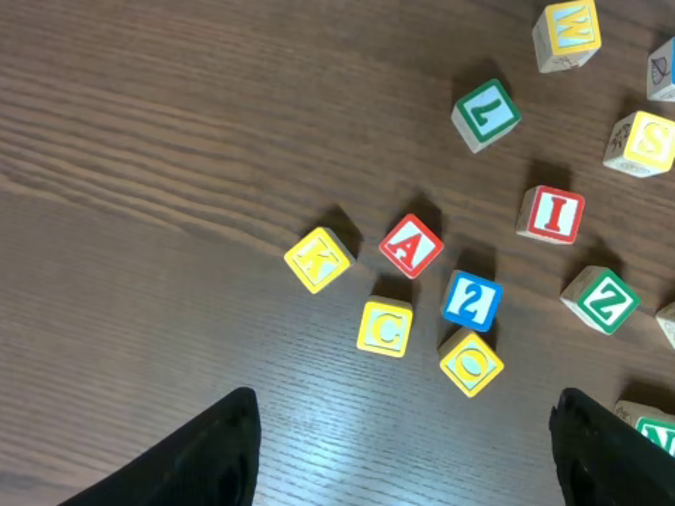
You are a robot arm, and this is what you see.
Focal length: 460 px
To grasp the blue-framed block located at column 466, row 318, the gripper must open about 3.2 cm.
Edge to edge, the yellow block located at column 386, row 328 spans 2.9 cm.
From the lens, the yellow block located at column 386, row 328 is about 27.7 cm away.
